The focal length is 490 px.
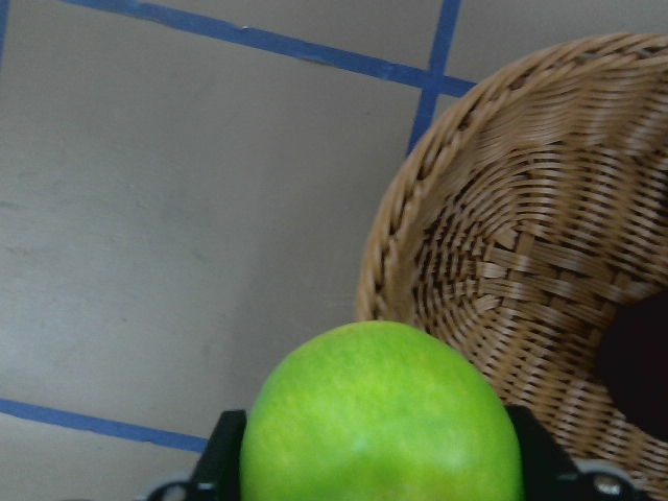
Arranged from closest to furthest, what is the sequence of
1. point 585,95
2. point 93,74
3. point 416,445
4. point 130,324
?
1. point 416,445
2. point 585,95
3. point 93,74
4. point 130,324

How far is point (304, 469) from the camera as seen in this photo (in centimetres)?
13.2

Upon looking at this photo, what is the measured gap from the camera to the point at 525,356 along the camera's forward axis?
0.28 metres

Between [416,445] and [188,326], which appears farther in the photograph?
[188,326]

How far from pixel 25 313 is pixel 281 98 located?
19.2 cm

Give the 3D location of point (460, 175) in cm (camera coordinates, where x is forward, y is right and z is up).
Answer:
(26.3, 6.7, 4.0)

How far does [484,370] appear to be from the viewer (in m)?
0.29

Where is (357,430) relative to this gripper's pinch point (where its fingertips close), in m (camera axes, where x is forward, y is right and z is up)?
(-0.026, -0.006, 0.008)

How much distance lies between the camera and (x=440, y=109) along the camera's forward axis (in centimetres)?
27.2

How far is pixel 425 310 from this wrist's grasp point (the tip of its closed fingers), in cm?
13.0

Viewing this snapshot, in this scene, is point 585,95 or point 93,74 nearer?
point 585,95

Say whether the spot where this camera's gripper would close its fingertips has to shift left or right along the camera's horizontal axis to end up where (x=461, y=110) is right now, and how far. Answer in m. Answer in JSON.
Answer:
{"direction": "right", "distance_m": 0.042}

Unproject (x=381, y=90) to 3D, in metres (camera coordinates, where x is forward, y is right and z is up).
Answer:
(0.269, 0.025, 0.089)

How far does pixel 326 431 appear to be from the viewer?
13.4cm

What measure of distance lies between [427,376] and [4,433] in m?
0.28

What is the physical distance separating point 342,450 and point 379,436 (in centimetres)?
1.1

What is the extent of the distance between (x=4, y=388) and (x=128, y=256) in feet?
0.36

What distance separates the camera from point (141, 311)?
281 millimetres

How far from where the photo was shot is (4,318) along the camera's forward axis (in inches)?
10.98

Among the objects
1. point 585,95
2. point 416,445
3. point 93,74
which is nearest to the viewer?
point 416,445

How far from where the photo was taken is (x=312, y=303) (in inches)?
11.21

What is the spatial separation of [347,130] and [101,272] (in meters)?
0.16

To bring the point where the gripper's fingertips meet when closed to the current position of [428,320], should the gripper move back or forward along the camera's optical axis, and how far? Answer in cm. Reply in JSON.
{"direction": "forward", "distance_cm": 12.2}

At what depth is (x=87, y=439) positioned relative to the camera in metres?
0.29

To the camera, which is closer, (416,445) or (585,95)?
(416,445)

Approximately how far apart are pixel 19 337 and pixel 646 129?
0.37 metres

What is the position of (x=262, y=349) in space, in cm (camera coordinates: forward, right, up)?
(28.7, -4.4, -5.8)
